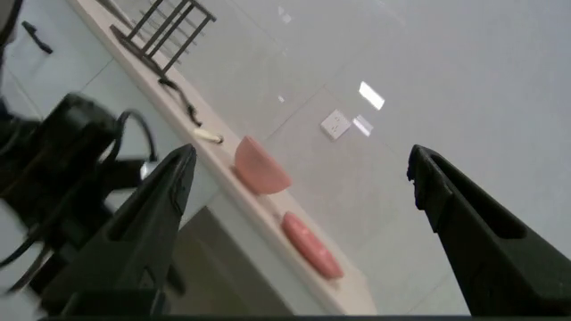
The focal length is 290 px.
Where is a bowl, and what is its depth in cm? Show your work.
Pixel: (260, 173)
Opposite edges: (237, 148), (278, 191)
Apparent size = √((278 − 237)² + (191 − 148)²) = 59 px
True size ≈ 11.9 cm
Distance from the camera = focal length × true size / apparent size = 290 × 11.9 / 59 = 58.5 cm
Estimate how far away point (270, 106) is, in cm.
117.8
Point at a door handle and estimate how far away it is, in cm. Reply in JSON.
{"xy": [30, 28], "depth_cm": 68.9}
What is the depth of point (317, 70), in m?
1.160
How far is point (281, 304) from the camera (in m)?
0.482
